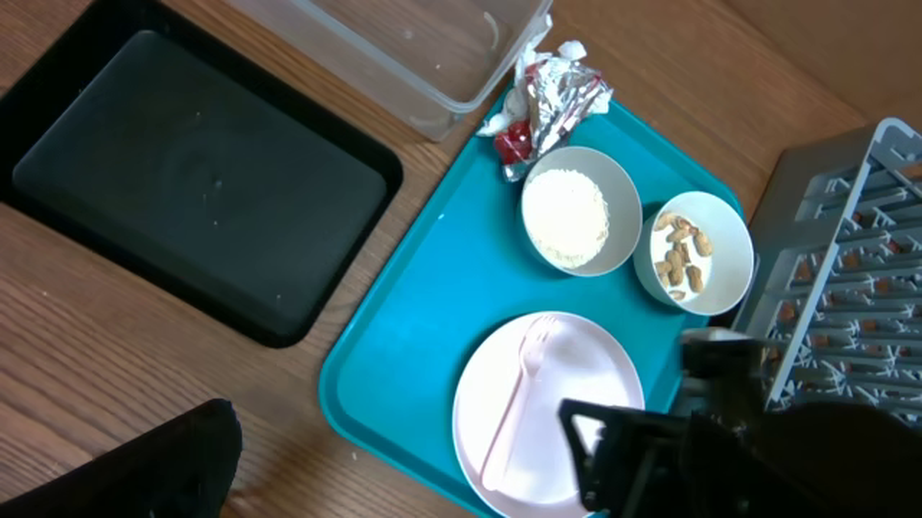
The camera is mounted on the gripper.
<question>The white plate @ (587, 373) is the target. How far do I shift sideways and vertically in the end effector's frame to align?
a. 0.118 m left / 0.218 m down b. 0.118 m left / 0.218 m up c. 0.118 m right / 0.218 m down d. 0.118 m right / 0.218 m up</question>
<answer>c</answer>
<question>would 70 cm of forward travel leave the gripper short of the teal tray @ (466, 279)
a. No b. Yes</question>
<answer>a</answer>
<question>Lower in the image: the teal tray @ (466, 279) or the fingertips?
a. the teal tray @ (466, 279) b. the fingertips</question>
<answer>b</answer>
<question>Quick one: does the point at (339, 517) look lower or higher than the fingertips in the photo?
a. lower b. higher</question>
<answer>a</answer>
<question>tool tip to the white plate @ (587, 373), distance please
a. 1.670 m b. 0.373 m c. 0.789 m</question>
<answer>b</answer>
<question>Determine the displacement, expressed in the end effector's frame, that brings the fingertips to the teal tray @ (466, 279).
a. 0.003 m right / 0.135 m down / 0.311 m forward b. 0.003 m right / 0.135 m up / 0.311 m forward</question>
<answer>a</answer>
